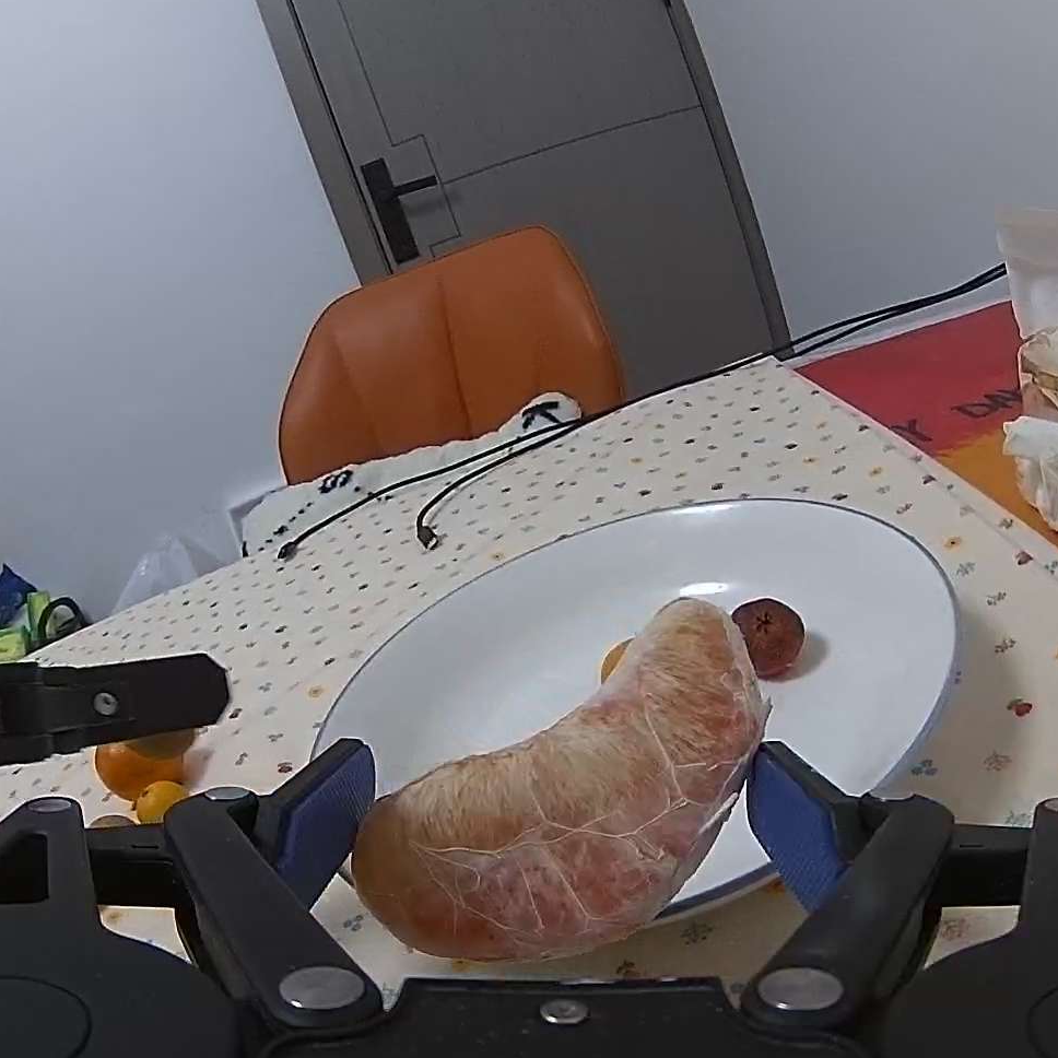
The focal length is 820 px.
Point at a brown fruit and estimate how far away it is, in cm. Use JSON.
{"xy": [773, 632], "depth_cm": 26.0}
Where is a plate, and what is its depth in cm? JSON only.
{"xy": [500, 657], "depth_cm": 31.8}
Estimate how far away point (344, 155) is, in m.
1.57
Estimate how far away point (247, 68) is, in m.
1.47
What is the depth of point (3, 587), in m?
1.71
